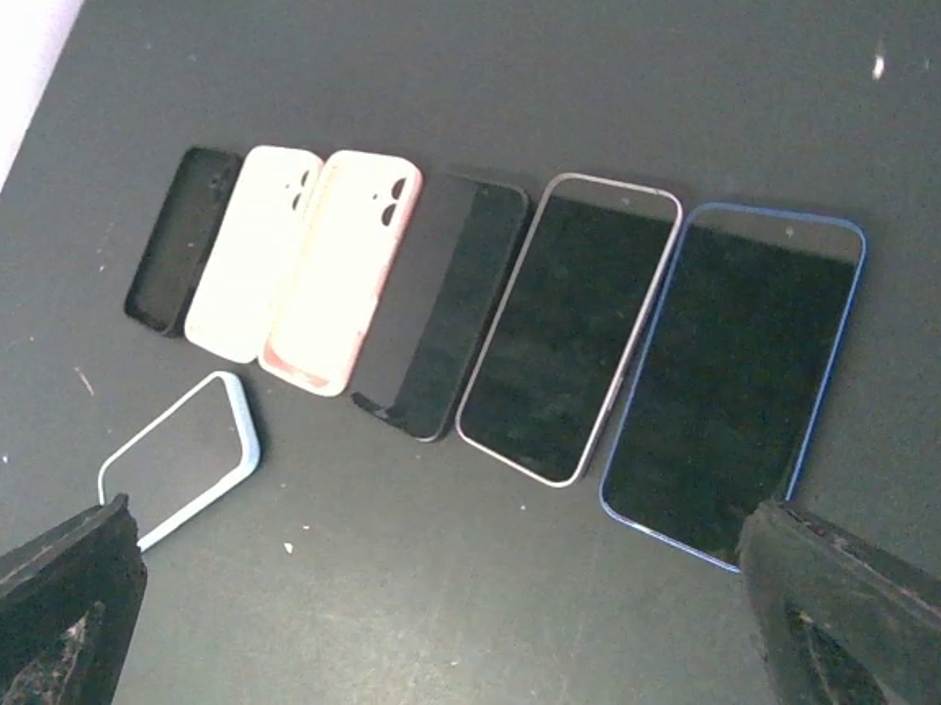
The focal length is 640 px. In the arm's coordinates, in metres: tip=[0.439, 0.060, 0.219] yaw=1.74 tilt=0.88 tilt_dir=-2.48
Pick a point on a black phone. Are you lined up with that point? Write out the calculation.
Black phone: at (720, 411)
Where the gripper would land if it went straight down: (688, 519)
Error right in the picture ≈ 0.018 m
Error up in the picture ≈ 0.044 m
Picture right, in the arm's axes = (cos(yaw), sin(yaw)) = (cos(1.74), sin(1.74)) = (-0.168, 0.986)
Picture up, in the arm's axes = (-sin(yaw), cos(yaw)) = (-0.986, -0.168)
Move = error right × picture right + error up × picture up = 0.018 × (-0.168, 0.986) + 0.044 × (-0.986, -0.168) = (-0.046, 0.010) m
New position = tip + move = (0.439, 0.060) + (-0.046, 0.010) = (0.393, 0.070) m
Distance to move = √((-0.046)² + 0.010²) = 0.047 m
Lined up (within 0.02 m)? 0.047 ≥ 0.02, so no
